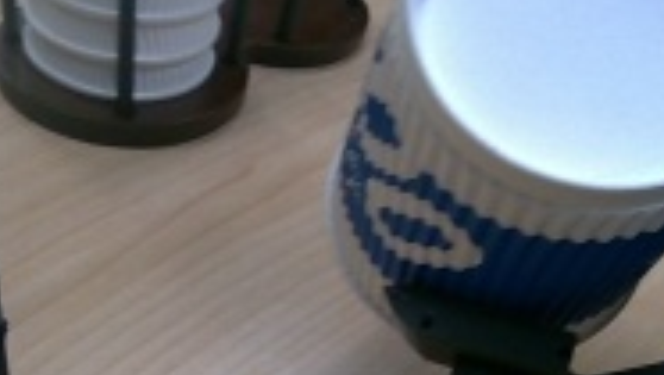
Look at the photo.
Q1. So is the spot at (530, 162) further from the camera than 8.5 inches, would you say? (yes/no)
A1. no

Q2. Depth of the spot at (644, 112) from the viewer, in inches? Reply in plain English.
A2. Measured from the camera, the spot at (644, 112) is 5.0 inches away.

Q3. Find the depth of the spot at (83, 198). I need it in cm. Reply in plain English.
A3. From the viewpoint of this photo, the spot at (83, 198) is 27.4 centimetres away.

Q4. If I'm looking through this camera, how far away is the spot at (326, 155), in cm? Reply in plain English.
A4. Relative to the camera, the spot at (326, 155) sits at a depth of 32.9 centimetres.

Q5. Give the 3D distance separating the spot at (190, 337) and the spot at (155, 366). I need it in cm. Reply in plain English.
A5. The distance of the spot at (190, 337) from the spot at (155, 366) is about 1.6 centimetres.

